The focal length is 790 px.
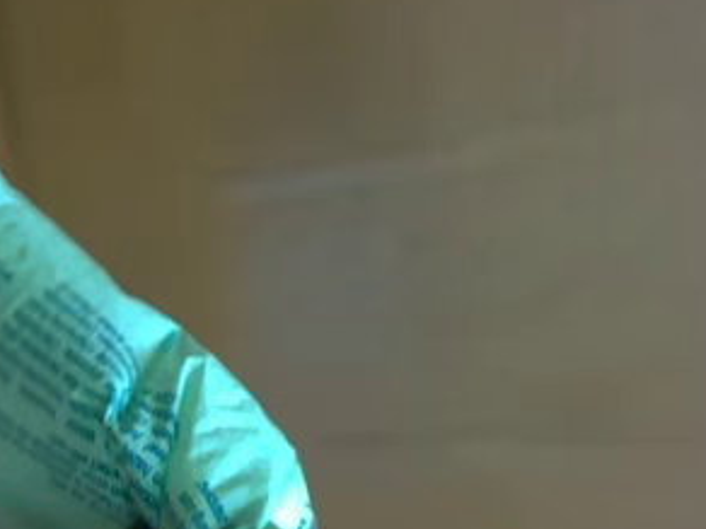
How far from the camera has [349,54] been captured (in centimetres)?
39.1

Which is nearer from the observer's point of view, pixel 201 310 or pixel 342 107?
pixel 342 107

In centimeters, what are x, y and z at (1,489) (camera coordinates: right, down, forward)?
(-4.7, 3.0, 9.7)

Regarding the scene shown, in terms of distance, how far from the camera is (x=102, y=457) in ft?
0.297

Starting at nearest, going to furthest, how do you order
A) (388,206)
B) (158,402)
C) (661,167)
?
(158,402) → (661,167) → (388,206)

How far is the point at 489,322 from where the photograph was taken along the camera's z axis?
15.24 inches

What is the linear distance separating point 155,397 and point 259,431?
1.3 centimetres

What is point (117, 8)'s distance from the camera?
421mm

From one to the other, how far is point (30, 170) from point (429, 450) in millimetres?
277

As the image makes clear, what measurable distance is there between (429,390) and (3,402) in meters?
0.314

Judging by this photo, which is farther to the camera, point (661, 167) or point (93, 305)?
point (661, 167)

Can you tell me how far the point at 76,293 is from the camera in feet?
0.338

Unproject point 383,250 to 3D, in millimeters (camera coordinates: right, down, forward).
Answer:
(13, -7, 397)

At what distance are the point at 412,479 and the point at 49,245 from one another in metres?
0.324

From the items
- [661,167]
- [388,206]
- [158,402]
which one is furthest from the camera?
[388,206]

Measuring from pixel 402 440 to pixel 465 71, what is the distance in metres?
0.182

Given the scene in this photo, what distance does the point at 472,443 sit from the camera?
0.395 m

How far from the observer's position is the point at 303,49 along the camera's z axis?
397 mm

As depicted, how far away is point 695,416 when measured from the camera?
36.9cm

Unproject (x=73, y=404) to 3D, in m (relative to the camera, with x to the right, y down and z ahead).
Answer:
(-0.035, 0.018, 0.093)

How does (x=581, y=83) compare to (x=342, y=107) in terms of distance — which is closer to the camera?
(x=581, y=83)

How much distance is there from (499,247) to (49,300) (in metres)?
0.301

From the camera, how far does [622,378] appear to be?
375mm
